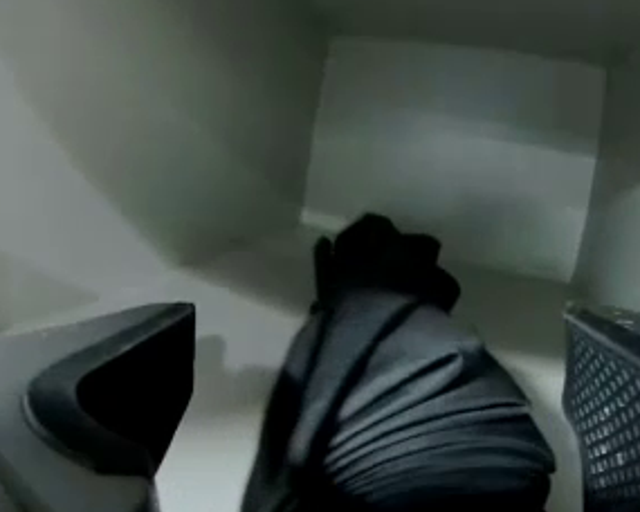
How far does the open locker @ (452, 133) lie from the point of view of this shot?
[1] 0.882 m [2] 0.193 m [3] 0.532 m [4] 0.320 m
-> [4] 0.320 m
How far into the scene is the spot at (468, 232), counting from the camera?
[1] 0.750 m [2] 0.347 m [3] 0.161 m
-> [2] 0.347 m
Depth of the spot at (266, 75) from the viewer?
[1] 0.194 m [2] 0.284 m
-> [2] 0.284 m
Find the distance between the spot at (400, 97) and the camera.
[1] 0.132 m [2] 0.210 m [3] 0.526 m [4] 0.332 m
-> [4] 0.332 m
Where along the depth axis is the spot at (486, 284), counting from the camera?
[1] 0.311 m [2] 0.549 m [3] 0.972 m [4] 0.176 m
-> [1] 0.311 m
